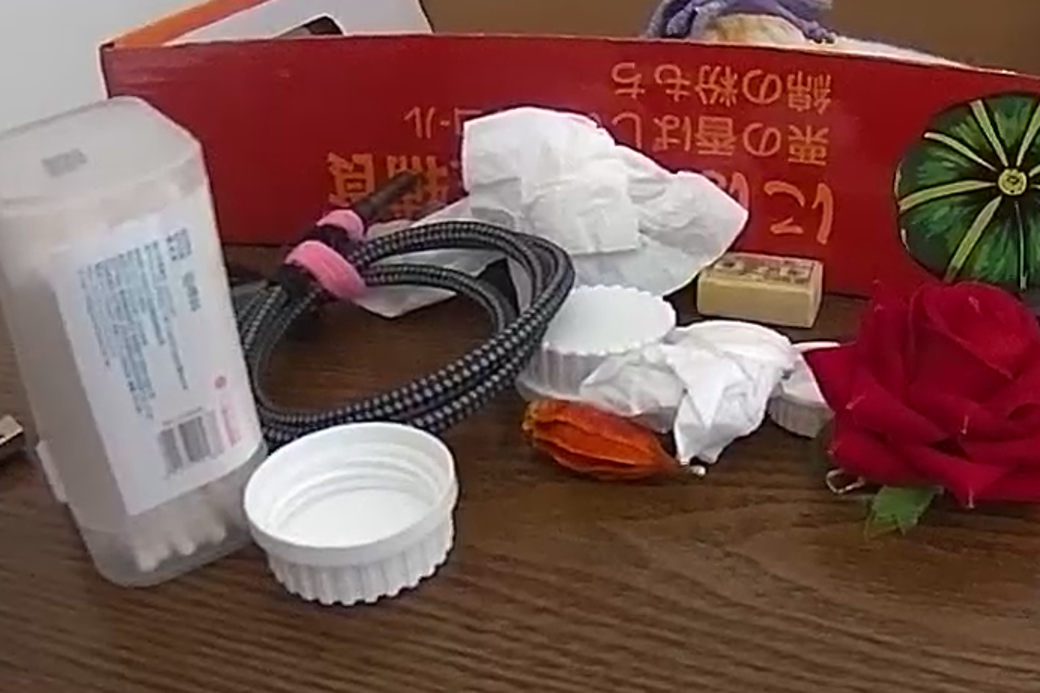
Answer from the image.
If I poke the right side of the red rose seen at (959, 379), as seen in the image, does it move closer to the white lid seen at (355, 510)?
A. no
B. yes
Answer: B.
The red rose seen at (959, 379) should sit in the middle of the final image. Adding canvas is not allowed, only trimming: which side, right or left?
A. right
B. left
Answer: B.
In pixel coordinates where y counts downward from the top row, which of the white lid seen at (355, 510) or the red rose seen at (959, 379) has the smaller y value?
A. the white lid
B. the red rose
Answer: B.
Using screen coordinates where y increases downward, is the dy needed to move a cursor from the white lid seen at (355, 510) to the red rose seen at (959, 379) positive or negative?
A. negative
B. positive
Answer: A.
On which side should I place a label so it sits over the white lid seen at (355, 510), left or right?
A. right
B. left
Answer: B.
